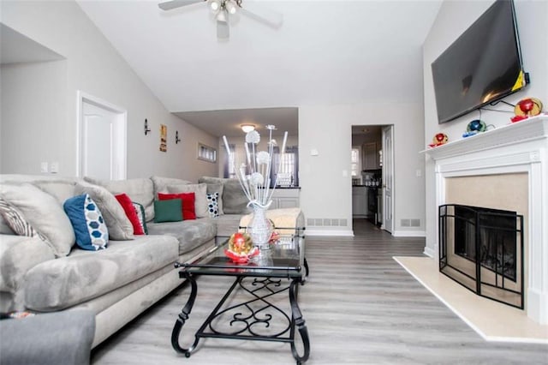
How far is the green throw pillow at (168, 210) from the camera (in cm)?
296.7
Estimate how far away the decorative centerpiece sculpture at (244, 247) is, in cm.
158.0
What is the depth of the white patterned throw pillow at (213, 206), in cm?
365.2
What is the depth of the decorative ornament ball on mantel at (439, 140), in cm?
283.0
